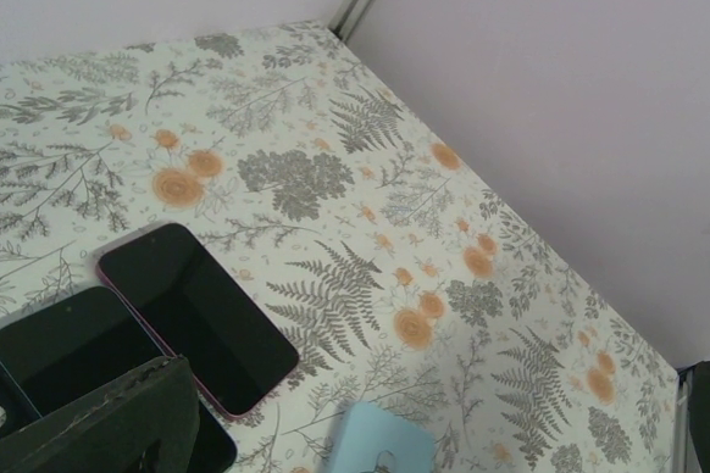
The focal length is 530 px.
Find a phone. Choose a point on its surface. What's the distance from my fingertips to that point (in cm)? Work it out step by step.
Where the fingertips would meet: at (444, 386), depth ≈ 9.5 cm
Phone: at (186, 298), depth ≈ 37.2 cm
Ahead = object depth - fingertip depth = 37.2 - 9.5 = 27.7 cm
Right of the fingertips ≈ -17.7 cm
Down from the fingertips ≈ 3.8 cm
Straight-line distance = √(ahead² + right² + down²) = √(27.7² + (-17.7)² + 3.8²) = 33.1 cm
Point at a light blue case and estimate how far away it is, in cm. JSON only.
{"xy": [383, 454], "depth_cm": 38.1}
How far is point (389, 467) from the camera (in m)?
0.378
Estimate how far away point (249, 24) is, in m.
0.638
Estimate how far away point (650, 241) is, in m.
0.730
